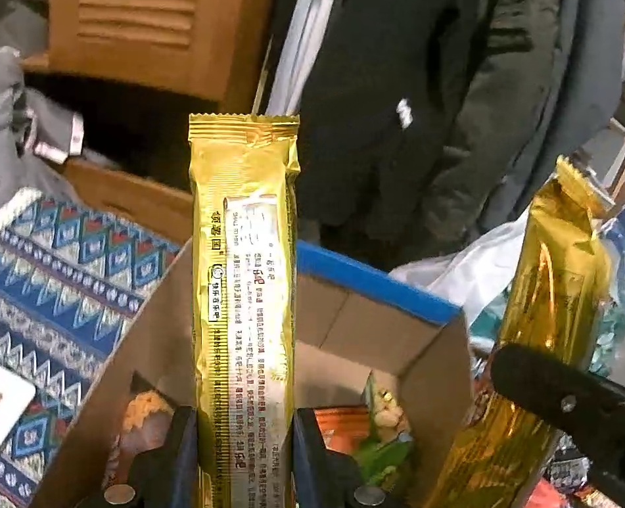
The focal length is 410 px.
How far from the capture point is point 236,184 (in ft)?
0.43

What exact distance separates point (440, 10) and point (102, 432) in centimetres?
60.4

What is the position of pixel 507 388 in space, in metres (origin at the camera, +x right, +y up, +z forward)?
(0.067, -0.042, 0.119)

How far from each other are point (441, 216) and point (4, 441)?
579 mm

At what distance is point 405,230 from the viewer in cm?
61.3

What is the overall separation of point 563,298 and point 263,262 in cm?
10.2

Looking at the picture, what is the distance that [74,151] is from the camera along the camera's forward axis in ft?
2.45

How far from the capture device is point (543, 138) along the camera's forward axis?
504 millimetres

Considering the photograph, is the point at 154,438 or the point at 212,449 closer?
the point at 212,449

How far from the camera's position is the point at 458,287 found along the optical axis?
1.783ft

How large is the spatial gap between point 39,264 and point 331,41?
0.47m

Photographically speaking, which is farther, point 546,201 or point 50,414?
point 50,414

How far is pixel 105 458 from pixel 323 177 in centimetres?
46.3

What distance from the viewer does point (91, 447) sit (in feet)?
0.57

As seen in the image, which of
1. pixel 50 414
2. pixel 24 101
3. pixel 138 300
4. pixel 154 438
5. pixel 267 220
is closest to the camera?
pixel 267 220

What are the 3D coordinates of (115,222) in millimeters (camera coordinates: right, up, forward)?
(-219, 41, 417)

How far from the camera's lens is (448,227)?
1.854 feet

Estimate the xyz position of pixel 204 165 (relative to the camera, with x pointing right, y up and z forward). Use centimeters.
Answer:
(-3.7, 3.2, 13.5)

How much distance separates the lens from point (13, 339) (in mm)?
286

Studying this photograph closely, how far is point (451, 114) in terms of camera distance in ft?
1.73

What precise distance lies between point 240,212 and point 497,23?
52.4cm

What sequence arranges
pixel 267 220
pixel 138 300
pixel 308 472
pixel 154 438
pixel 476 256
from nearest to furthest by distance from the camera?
1. pixel 308 472
2. pixel 267 220
3. pixel 154 438
4. pixel 138 300
5. pixel 476 256

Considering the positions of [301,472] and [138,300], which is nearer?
[301,472]
